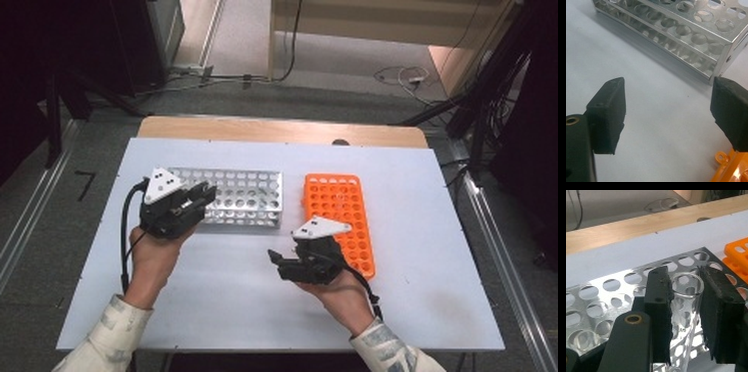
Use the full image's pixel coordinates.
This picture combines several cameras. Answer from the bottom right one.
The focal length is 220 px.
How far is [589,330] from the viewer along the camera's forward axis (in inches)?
7.38

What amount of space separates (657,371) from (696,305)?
137 mm

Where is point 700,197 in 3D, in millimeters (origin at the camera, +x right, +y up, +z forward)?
(365, 700, 1858)

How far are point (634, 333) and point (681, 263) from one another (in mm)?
202

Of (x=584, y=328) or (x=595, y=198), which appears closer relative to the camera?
(x=584, y=328)

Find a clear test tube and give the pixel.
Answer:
(683, 313)

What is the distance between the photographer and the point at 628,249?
15.42 inches

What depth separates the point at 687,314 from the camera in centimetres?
10.5

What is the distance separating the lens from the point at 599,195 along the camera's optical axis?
2.061 metres

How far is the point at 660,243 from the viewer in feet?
1.350

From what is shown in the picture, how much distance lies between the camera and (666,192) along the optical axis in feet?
7.234

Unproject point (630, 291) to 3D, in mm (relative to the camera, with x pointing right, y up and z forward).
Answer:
(-26, -11, 221)

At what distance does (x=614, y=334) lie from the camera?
67 millimetres

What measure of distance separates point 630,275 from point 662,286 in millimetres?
158

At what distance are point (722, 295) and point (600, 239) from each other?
0.394m

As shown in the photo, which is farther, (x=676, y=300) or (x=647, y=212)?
(x=647, y=212)

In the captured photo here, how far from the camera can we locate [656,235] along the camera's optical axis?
1.407 feet

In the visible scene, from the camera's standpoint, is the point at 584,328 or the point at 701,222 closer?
the point at 584,328
